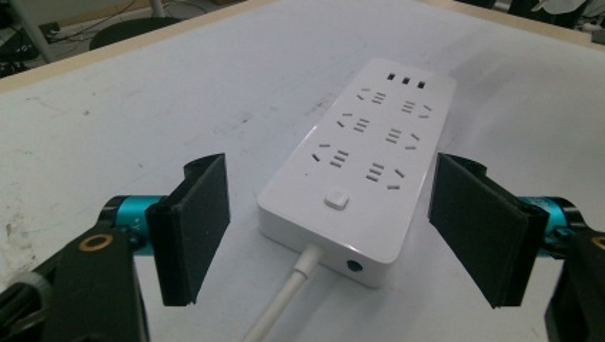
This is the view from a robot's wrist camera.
- pixel <307, 309> z-depth: 16.9 centimeters
- pixel <4, 144> depth estimate: 25.4 centimeters
- pixel <568, 270> distance from viewpoint: 6.6 centimeters
